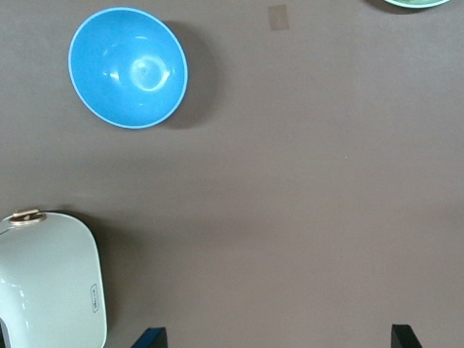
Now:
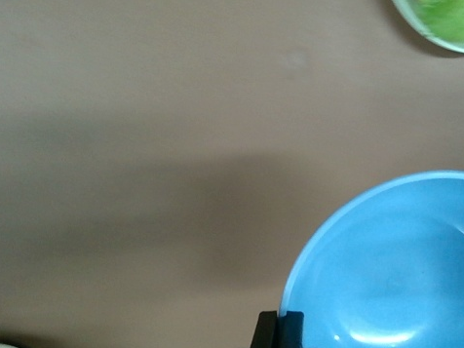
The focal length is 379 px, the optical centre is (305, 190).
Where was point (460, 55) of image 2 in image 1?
[405, 10]
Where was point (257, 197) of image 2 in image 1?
[249, 117]
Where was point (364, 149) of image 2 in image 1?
[330, 83]
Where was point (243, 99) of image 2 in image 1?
[239, 42]
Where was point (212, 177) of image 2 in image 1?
[216, 100]
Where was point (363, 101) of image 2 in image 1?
[328, 45]
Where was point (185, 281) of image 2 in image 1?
[195, 180]
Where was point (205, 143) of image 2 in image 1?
[211, 74]
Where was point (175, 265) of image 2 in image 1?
[188, 167]
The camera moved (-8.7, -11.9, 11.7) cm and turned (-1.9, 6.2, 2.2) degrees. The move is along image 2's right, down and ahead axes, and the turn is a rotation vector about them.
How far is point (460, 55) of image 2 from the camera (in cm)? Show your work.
Same point in image 1: (405, 10)
Lens distortion: small
Without the rotation = (405, 10) rotated by (1.9, -6.2, -2.2) degrees = (356, -5)
Shift in x = 356 − 460 = -104 px
Pixels from centre = 356 − 305 = 51 px
Depth = (focal length × move right − pixels from centre × move ahead) ÷ shift = (379 × (-8.7) − 51 × 11.7) ÷ (-104) = (-3297.3 − 596.7) ÷ (-104) = -3894 ÷ (-104) = 37.4 cm
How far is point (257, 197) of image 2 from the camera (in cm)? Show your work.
Same point in image 1: (249, 117)
Lens distortion: small
Without the rotation = (249, 117) rotated by (1.9, -6.2, -2.2) degrees = (203, 105)
Shift in y = 105 − 197 = -92 px
Pixels from centre = 105 − 190 = -85 px
Depth = (focal length × move down − pixels from centre × move ahead) ÷ shift = (379 × (-11.9) − (-85) × 11.7) ÷ (-92) = (-4510.1 − (-994.5)) ÷ (-92) = -3515.6 ÷ (-92) = 38.2 cm
